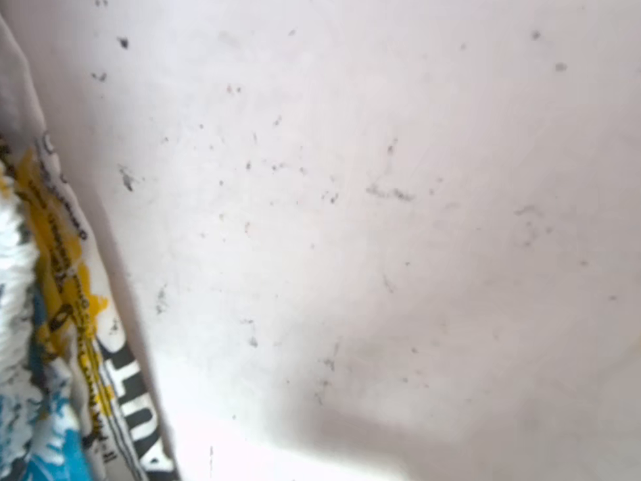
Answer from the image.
What's the z-distance of pixel (x=148, y=127) from the camera? Round it.

Approximately 0.11 m.

distance pixel (x=233, y=275) and pixel (x=175, y=236)
Round it.

Approximately 0.02 m.

Could you estimate how far pixel (x=430, y=4) is from the camera? Round it.

Approximately 0.10 m.

How far is pixel (x=233, y=275) from where the picture was taken? Round it.

Approximately 0.11 m.

What's the camera depth reading for pixel (x=288, y=253)? Round it.

Approximately 0.11 m.

Find the depth of pixel (x=234, y=429). Round it.

Approximately 0.11 m.

